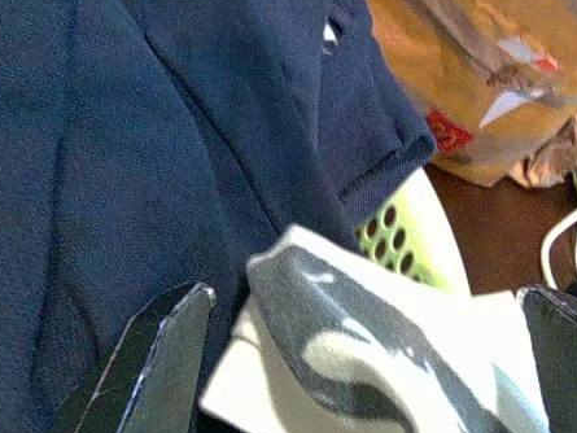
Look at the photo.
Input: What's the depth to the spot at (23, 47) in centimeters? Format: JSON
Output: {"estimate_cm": 12.0}
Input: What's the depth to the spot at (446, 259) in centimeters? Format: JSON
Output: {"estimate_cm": 20.8}
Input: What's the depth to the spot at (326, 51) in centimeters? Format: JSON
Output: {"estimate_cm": 20.7}
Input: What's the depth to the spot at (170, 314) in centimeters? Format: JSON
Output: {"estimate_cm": 8.8}
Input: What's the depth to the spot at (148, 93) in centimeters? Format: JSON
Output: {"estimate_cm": 12.9}
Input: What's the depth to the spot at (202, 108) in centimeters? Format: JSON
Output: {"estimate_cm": 14.5}
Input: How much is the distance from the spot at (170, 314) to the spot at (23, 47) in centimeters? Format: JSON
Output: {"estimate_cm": 7.3}
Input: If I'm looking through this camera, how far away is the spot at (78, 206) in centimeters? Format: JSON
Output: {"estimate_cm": 10.7}
